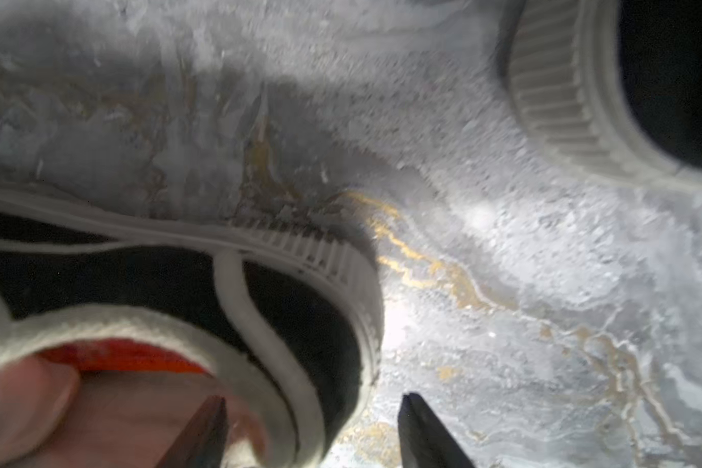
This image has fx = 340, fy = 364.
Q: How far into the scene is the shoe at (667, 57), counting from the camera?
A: 7.5 cm.
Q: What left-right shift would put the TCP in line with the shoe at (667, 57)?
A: My estimate is 7.6 cm right.
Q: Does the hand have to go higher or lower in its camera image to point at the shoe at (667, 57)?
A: Head up to aim at the shoe at (667, 57).
